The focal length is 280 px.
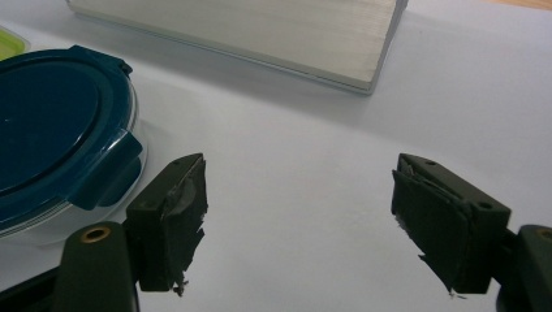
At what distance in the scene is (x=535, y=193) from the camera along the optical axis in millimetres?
211

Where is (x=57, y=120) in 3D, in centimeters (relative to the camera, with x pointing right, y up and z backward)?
(-13.7, 2.2, -17.6)

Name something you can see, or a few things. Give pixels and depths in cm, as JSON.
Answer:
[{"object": "pale board floor", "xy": [261, 25], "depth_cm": 31.5}, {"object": "round container", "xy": [52, 122], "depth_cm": 17.5}]

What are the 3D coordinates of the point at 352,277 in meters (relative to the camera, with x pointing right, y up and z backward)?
(0.051, -0.081, -0.186)

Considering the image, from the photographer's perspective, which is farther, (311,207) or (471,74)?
(471,74)

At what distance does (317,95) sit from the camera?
27.4 cm

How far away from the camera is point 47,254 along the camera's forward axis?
0.202 m

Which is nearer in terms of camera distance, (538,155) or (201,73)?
(538,155)

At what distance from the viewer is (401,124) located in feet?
0.824

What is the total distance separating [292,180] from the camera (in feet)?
0.745

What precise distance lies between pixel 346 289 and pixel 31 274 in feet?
0.707

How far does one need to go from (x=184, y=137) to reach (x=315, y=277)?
0.529 ft

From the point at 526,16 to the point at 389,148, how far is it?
263 millimetres

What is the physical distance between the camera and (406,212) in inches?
3.65

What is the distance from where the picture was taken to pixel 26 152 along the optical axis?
16.4cm

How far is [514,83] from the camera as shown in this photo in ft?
0.889

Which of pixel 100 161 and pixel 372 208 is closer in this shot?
pixel 100 161

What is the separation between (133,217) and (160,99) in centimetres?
24.0
